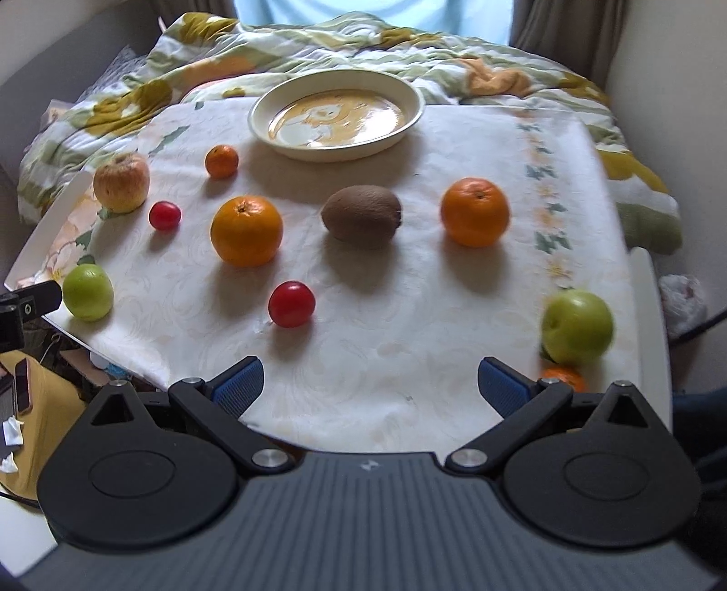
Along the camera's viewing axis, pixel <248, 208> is 23cm out.
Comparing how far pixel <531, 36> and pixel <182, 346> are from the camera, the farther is pixel <531, 36>.
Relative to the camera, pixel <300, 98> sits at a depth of 39cm.
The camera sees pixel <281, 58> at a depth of 83cm.
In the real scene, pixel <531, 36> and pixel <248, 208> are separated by 139cm, point to point.
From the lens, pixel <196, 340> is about 23cm away.
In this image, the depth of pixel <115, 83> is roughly 80cm.
